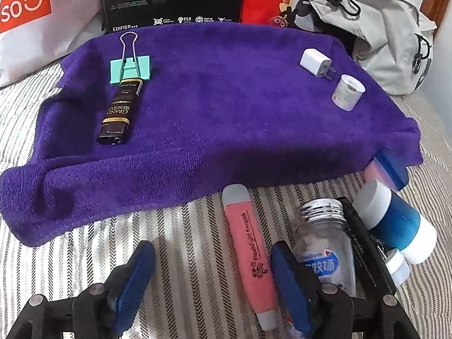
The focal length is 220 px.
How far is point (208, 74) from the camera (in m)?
0.207
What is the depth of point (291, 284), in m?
0.083
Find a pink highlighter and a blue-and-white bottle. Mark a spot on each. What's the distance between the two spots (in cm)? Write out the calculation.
Pink highlighter: at (252, 255), depth ≈ 11.6 cm
Blue-and-white bottle: at (395, 222), depth ≈ 11.1 cm
Gap across the image ≈ 10.2 cm
Depth gap = 11.6 − 11.1 = 0.5 cm
Total distance = √(gap across the image² + depth gap²) = √(10.2² + 0.5²) = 10.2 cm
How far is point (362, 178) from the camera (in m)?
0.163
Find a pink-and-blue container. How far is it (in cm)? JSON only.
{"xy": [386, 171], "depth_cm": 13.5}
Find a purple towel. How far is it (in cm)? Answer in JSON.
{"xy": [217, 117], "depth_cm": 17.5}
